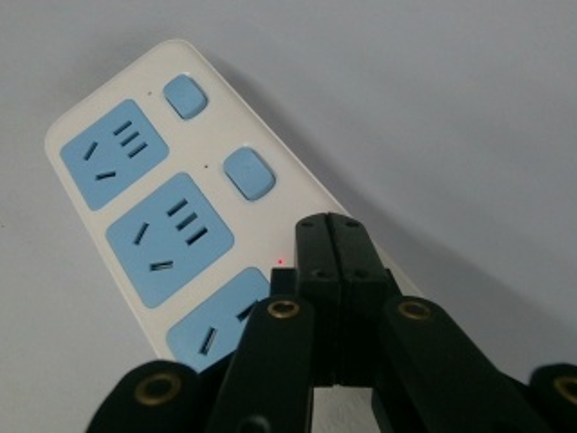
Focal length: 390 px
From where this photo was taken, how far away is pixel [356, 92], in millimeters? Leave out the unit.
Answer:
162
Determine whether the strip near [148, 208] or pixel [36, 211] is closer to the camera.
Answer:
strip near [148, 208]
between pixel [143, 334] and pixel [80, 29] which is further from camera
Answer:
pixel [80, 29]
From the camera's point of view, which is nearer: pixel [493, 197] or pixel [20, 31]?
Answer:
pixel [493, 197]
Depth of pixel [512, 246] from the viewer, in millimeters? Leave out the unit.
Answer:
131
